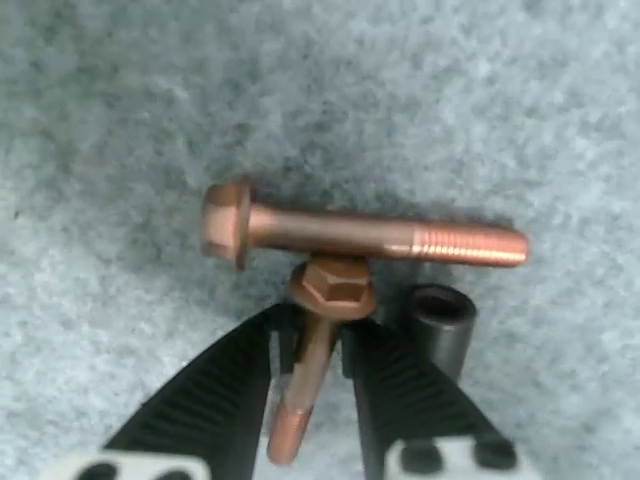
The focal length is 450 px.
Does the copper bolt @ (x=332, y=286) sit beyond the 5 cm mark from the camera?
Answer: yes
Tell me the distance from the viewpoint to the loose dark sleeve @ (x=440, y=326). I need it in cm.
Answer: 10.1 cm
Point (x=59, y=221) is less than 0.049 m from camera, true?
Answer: no
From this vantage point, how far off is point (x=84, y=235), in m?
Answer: 0.108 m
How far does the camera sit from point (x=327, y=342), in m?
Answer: 0.110 m
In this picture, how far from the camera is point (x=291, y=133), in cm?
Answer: 9.8 cm
